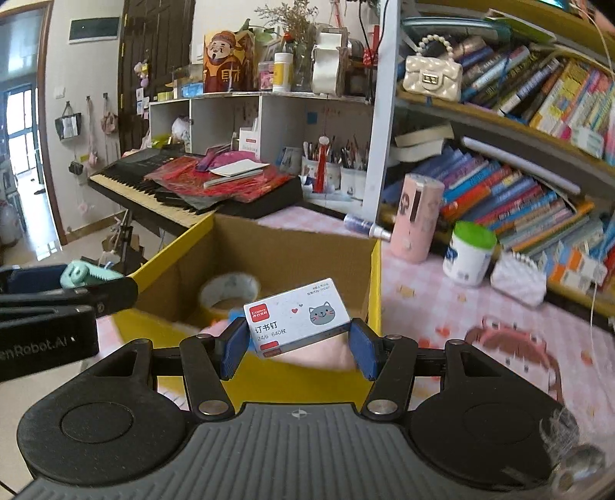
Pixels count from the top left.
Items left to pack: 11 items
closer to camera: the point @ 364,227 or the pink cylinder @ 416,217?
The pink cylinder.

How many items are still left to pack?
There are 11 items left to pack.

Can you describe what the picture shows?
A black gripper holds a small white box with a cat face on it in front of an open yellow box on a table, with crowded bookshelves and a piano keyboard behind.

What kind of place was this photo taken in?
It looks like a lived-in room at home, with a table, shelves and a keyboard.

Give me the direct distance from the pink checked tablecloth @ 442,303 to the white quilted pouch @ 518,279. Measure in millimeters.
Approx. 182 mm.

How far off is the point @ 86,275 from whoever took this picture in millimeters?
Approx. 148 mm.

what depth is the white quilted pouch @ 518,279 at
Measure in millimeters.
Approx. 429 mm.

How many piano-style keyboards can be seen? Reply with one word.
One

